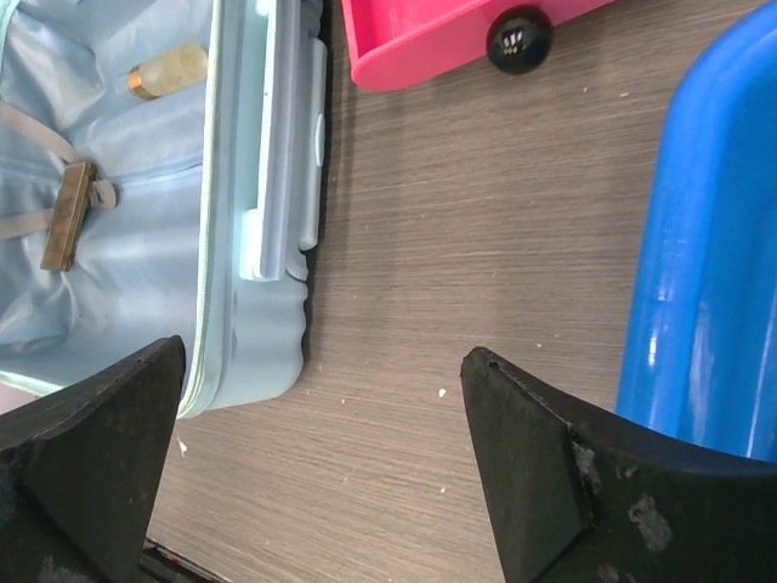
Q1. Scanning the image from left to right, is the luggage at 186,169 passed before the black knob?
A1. yes

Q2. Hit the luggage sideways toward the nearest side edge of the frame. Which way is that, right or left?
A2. left

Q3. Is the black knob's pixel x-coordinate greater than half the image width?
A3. yes

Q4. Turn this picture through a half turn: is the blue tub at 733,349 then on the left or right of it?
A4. left

